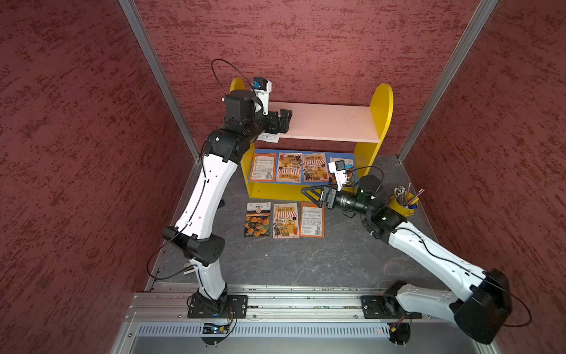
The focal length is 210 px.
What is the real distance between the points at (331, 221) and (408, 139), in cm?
63.1
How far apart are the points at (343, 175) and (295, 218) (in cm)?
41.0
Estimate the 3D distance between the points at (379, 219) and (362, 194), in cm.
7.9
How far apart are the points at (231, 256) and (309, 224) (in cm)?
35.7
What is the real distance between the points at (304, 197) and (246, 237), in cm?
41.8
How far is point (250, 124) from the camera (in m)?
0.543
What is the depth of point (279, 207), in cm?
101.3
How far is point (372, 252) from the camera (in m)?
0.890
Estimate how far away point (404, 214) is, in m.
0.909
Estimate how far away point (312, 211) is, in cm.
99.9
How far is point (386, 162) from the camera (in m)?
1.213
